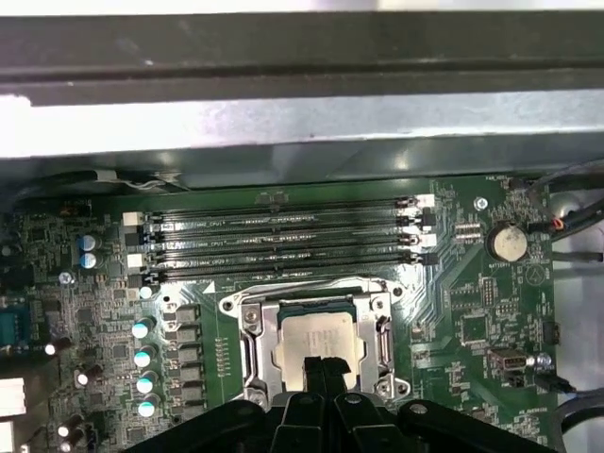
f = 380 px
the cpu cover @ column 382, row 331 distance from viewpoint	20.4 cm.
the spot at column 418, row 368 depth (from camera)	21.3 cm.
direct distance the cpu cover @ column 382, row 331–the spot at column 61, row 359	17.1 cm.
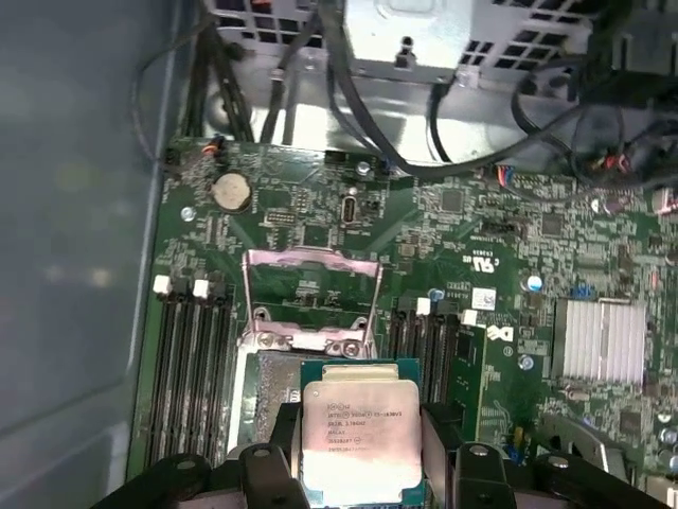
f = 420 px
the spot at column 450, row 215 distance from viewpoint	23.7 cm.
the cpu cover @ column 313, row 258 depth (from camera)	23.4 cm.
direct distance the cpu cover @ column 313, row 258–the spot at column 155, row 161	9.5 cm.
